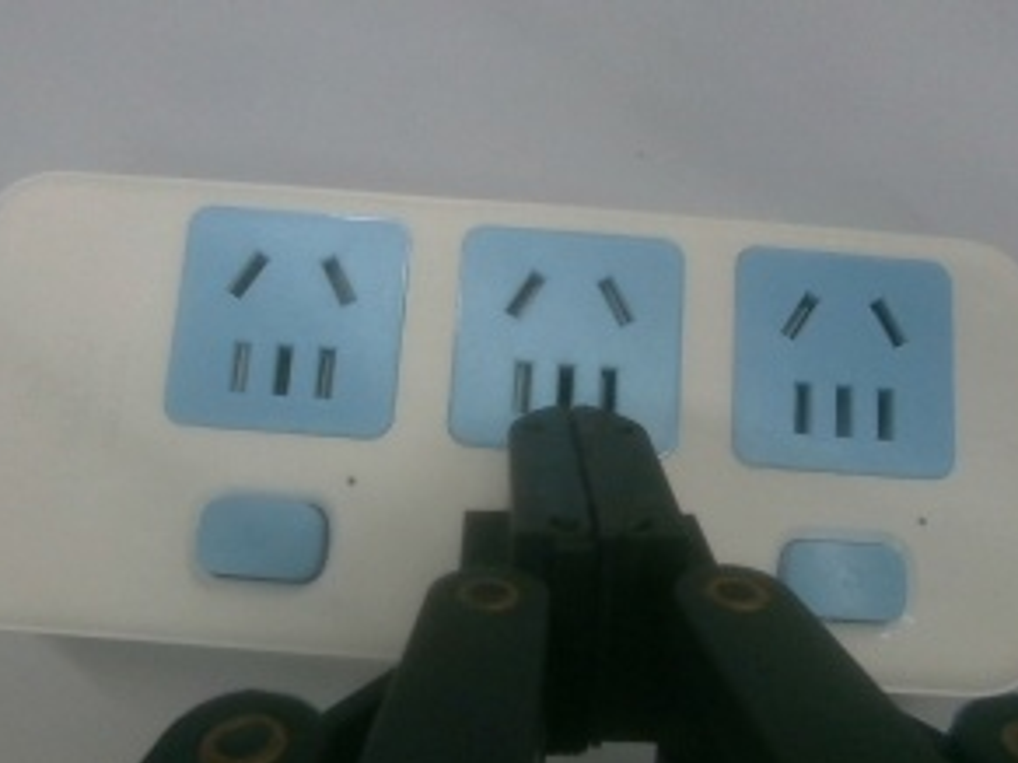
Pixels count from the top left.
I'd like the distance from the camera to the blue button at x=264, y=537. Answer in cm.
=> 10.3 cm
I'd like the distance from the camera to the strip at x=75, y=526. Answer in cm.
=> 10.5 cm
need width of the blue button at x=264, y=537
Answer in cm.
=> 1.1 cm
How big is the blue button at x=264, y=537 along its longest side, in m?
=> 0.018 m
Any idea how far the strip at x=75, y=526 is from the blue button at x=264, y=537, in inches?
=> 1.1 in
